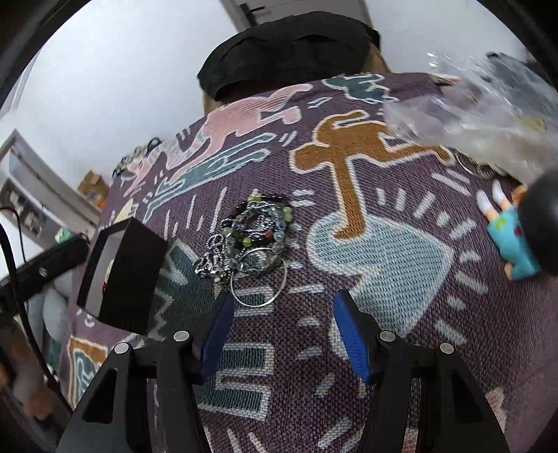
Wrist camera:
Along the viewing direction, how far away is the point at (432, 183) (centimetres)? I'd estimate 15.0 centimeters.
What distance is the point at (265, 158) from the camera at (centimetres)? Somewhere near 24.1 centimeters.
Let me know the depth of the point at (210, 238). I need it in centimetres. Depth: 20.6 centimeters.
